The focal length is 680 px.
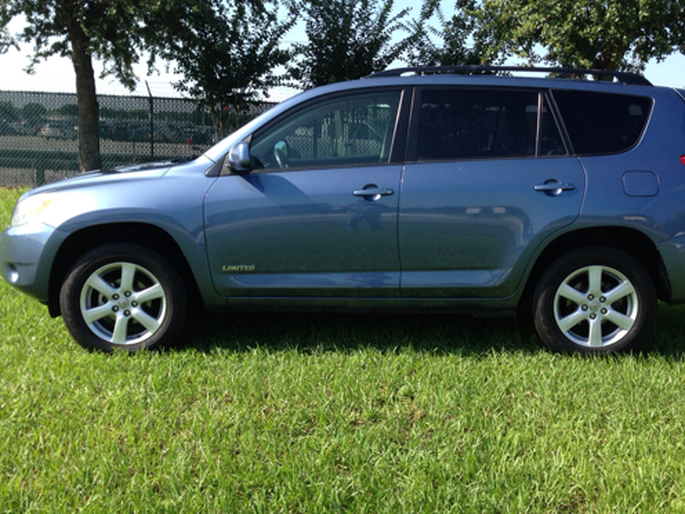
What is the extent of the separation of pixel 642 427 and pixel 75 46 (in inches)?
572

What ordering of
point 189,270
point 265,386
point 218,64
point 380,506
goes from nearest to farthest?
point 380,506, point 265,386, point 189,270, point 218,64

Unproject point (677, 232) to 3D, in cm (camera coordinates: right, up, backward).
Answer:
(210, 15, -423)

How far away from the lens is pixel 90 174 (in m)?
4.91

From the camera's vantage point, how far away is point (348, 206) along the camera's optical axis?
170 inches

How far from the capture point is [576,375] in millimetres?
4049

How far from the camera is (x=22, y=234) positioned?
177 inches

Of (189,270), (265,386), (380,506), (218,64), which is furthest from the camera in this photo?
(218,64)

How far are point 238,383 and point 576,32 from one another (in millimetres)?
9760

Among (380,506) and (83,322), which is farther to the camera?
(83,322)

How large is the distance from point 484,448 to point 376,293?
4.93ft

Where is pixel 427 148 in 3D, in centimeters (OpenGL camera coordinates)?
(55, 71, -443)

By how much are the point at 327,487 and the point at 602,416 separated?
1589mm

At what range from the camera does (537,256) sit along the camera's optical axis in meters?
4.32

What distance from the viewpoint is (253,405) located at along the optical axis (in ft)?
11.7

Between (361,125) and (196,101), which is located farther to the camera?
(196,101)

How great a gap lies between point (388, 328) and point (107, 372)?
6.62 ft

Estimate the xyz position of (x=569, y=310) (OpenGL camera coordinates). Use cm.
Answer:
(150, -35, -445)

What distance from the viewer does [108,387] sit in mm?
3804

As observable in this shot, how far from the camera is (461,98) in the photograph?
4504 mm

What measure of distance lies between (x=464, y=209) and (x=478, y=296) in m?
0.58

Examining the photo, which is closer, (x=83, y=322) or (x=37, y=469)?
(x=37, y=469)

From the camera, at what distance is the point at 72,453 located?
120 inches
